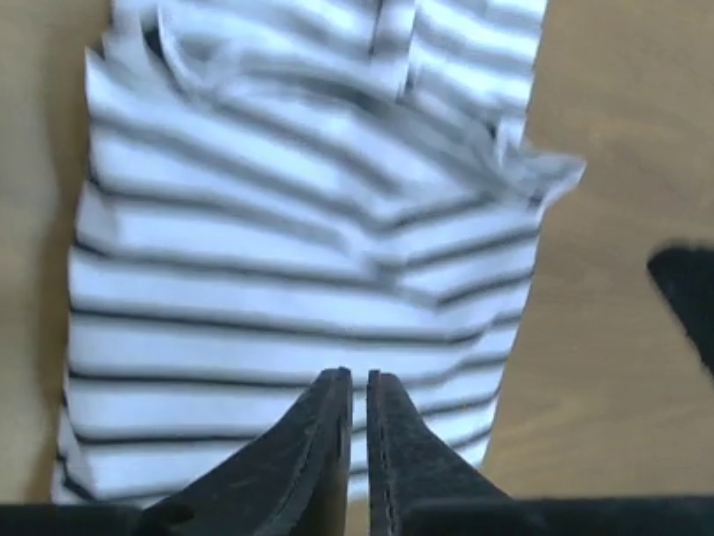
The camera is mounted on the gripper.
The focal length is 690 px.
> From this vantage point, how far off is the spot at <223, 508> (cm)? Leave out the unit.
7.5
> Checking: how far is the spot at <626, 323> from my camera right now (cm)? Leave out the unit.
39.9
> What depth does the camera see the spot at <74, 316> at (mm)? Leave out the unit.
208
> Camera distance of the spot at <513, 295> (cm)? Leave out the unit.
31.7
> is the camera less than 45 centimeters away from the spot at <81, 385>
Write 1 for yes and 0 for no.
1
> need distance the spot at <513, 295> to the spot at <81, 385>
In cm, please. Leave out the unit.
19.1
